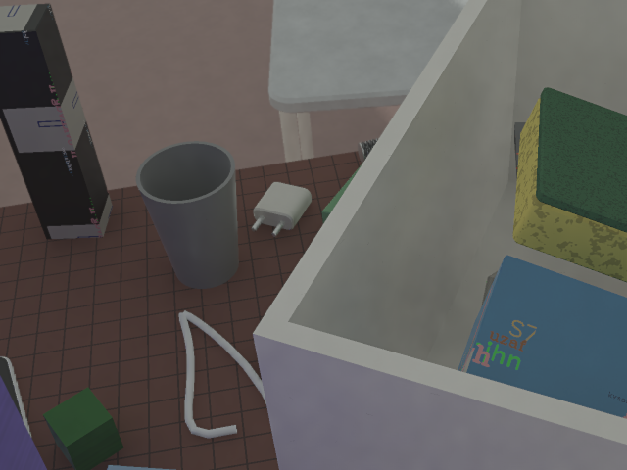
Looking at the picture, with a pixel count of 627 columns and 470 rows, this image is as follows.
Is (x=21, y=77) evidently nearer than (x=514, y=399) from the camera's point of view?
No

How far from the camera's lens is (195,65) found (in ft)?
8.221

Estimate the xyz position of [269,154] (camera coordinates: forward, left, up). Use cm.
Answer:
(217.3, 10.4, 19.4)

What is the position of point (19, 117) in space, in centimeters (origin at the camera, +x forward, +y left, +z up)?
(68.3, 22.2, 8.8)

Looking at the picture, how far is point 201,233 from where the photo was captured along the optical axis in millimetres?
661

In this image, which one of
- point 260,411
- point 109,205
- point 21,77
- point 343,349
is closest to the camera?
point 343,349

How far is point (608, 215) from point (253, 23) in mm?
2319

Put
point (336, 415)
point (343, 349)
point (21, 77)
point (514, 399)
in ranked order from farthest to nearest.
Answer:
1. point (21, 77)
2. point (336, 415)
3. point (343, 349)
4. point (514, 399)

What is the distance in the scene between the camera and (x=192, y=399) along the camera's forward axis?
624mm

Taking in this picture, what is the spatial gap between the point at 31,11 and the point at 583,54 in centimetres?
40.1

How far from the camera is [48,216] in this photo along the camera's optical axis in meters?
0.750

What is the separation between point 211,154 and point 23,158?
151mm

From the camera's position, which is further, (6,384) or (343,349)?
(6,384)

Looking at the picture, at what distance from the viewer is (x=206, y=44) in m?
2.584

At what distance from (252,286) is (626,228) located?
338mm

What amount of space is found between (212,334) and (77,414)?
119mm

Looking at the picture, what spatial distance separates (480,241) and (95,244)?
317 millimetres

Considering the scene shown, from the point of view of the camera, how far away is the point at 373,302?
1.587ft

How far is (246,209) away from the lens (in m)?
0.775

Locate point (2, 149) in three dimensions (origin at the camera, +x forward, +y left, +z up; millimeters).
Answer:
(2284, 783, 216)

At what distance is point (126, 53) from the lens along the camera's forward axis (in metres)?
2.585

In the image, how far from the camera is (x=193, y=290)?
708mm
